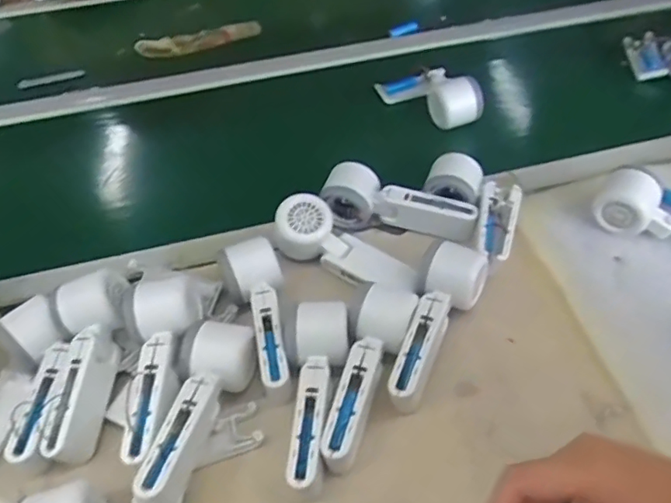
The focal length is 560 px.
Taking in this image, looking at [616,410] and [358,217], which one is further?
[358,217]

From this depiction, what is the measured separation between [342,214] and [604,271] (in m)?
0.279

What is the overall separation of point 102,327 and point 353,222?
26.6 centimetres

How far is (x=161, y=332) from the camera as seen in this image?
0.499 m

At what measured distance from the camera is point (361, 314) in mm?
511

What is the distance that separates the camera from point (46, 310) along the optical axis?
0.537 meters

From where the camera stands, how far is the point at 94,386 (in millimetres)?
498

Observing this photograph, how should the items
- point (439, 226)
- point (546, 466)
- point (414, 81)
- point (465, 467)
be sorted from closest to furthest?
point (546, 466), point (465, 467), point (439, 226), point (414, 81)

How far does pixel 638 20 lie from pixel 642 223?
726mm

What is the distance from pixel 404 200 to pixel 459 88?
0.193 meters

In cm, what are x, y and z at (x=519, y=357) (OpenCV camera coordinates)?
(16.8, 9.7, 50.7)

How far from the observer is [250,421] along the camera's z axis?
0.489 m

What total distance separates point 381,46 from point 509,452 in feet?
2.204

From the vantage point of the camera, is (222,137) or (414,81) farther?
(222,137)

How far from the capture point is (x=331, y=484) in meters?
0.453

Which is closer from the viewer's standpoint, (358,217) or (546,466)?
(546,466)

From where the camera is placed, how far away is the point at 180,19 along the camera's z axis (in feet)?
3.796

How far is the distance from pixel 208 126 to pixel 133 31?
0.320 meters

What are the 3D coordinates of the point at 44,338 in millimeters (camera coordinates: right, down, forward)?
(-262, 78, 529)

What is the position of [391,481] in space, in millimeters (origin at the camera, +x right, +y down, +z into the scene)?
(45, 184, 450)

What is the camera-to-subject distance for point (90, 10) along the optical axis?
113.3cm

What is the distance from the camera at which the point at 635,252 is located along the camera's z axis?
568 mm

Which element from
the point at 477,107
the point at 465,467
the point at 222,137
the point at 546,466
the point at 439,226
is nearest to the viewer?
the point at 546,466
